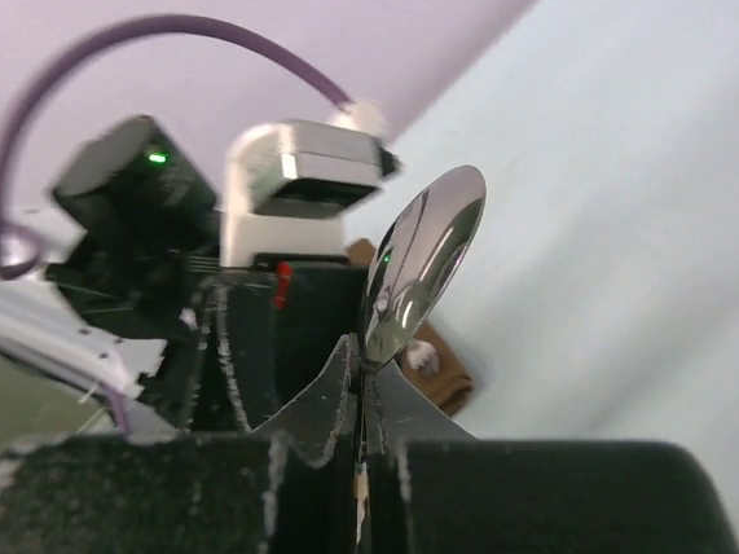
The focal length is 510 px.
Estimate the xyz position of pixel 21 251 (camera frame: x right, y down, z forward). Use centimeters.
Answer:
(-23.5, -1.7, 33.8)

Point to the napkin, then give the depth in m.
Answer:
(449, 387), 0.410 m

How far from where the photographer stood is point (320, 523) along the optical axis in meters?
0.051

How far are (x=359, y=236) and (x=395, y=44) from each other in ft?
0.985

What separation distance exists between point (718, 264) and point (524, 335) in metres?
0.148

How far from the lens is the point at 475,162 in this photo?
0.612 meters

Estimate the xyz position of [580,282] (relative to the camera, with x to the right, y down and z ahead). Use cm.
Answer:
(17.6, 0.5, 42.2)

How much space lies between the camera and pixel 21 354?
67.2cm

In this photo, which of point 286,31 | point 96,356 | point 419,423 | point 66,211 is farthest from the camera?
point 286,31

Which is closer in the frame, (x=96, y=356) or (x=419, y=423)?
(x=419, y=423)

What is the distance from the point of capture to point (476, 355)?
1.458ft

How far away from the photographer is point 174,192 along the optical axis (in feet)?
0.832

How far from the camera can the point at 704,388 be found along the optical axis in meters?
0.319

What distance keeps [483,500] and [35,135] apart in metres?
0.763

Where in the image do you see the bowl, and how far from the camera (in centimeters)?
(423, 267), 13.4 centimeters

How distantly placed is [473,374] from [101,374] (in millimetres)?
337

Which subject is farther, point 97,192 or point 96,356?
point 96,356

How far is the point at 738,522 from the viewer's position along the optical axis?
0.271 meters

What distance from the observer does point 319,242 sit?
0.244 metres
